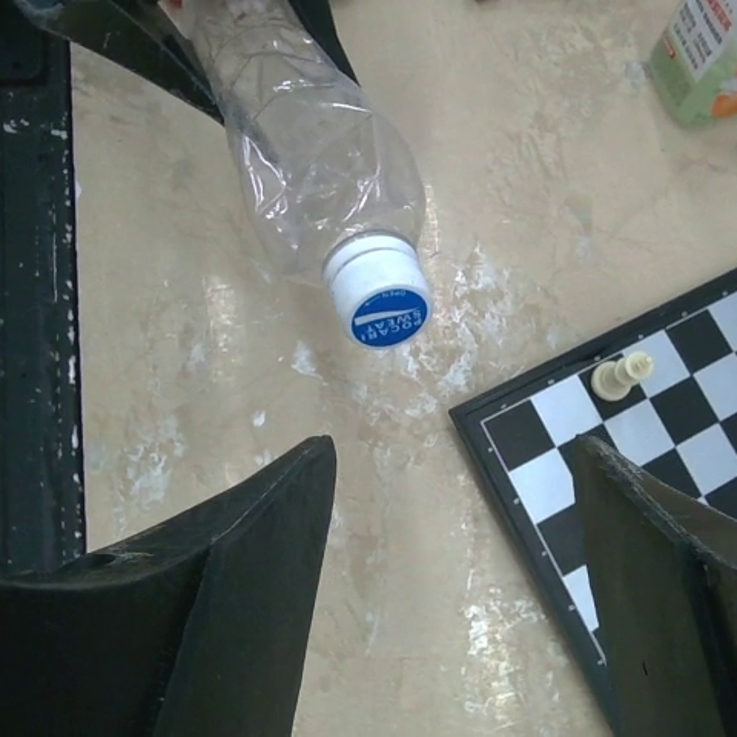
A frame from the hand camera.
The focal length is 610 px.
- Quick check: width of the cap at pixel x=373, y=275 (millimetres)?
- Looks like 28 mm.
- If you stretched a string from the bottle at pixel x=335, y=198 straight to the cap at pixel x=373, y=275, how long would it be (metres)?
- approx 0.036 m
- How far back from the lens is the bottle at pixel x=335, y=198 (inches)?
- About 7.7 in from the camera.
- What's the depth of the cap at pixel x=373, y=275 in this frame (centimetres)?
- Its depth is about 17.9 cm.
